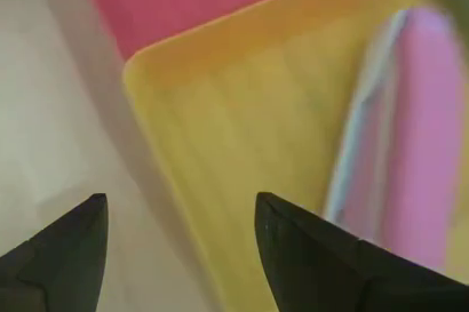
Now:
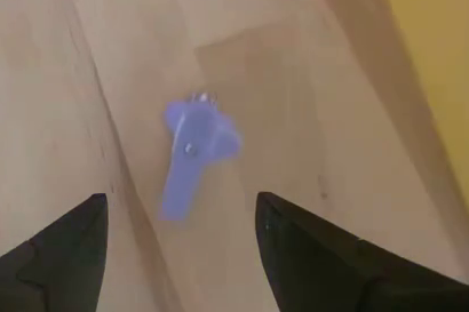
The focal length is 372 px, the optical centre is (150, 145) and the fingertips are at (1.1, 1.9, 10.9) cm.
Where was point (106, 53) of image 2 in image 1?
out of view
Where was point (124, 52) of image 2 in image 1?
out of view
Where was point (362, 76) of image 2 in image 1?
[149, 213]
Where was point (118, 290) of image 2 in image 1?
out of view
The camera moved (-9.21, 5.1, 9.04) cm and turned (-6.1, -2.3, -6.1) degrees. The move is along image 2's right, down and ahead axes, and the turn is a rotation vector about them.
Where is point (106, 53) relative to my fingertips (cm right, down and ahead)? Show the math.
In image 1: out of view, so can't triangulate
Depth ≈ 17.4 cm
Right of the camera = (x − centre x) × depth ÷ focal length = (106 − 150) × 17.4 ÷ 372 = -2.1 cm
Down from the camera = (y − centre y) × depth ÷ focal length = (53 − 145) × 17.4 ÷ 372 = -4.3 cm
Offset = (right, down, depth) − fingertips = (-2.1, -4.3, 17.4) − (1.1, 1.9, 10.9) = (-3.2, -6.2, 6.5) cm
Between the fingers? no
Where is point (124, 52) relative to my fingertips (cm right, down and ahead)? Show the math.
In image 1: out of view, so can't triangulate
Depth ≈ 17.4 cm
Right of the camera = (x − centre x) × depth ÷ focal length = (124 − 150) × 17.4 ÷ 372 = -1.2 cm
Down from the camera = (y − centre y) × depth ÷ focal length = (52 − 145) × 17.4 ÷ 372 = -4.3 cm
Offset = (right, down, depth) − fingertips = (-1.2, -4.3, 17.4) − (1.1, 1.9, 10.9) = (-2.3, -6.2, 6.5) cm
Between the fingers? no
